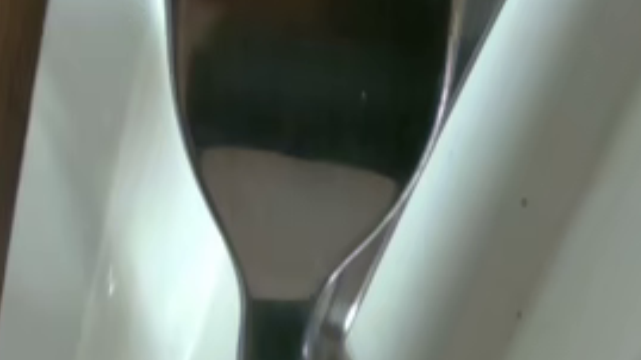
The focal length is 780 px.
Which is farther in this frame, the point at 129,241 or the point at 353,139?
the point at 129,241

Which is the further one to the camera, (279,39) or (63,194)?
(63,194)

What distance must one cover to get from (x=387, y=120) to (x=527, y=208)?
0.105 m

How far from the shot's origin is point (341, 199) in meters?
0.081

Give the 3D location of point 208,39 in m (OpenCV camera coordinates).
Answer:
(-0.012, -0.014, 0.078)

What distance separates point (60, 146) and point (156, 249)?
0.158 feet

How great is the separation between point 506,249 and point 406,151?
108 millimetres

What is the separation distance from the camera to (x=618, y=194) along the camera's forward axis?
0.531ft

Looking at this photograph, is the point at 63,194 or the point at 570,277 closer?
the point at 63,194

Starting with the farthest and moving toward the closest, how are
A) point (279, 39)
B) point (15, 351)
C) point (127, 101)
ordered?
point (15, 351)
point (127, 101)
point (279, 39)

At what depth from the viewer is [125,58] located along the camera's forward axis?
5.47 inches

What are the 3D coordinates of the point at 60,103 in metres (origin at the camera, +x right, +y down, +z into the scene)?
(-0.049, -0.014, 0.143)

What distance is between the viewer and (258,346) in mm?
86

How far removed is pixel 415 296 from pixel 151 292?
67 mm

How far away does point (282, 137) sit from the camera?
3.16 inches

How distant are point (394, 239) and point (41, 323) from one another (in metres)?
0.083

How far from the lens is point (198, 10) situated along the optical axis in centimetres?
7.8

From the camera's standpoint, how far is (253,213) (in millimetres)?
82

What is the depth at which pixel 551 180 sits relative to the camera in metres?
0.173

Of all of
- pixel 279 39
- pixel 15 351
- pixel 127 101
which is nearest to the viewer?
pixel 279 39

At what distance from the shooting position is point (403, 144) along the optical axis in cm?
8.0

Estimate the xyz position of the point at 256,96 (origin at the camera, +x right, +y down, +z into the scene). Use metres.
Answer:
(-0.007, -0.009, 0.079)
